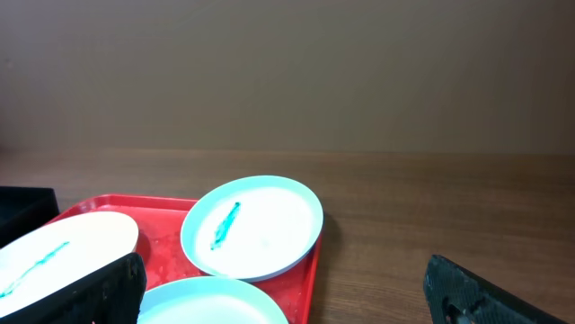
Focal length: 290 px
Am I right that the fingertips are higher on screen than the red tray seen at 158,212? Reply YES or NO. NO
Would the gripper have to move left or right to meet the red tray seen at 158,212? left
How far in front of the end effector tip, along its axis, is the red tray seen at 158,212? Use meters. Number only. 0.310
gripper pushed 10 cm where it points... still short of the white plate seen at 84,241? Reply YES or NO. YES
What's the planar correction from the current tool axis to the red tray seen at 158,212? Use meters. left: 0.201; down: 0.194
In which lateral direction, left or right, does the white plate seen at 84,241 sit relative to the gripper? left
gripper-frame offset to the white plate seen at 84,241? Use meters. left: 0.280; down: 0.198; forward: 0.245
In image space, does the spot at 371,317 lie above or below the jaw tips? below
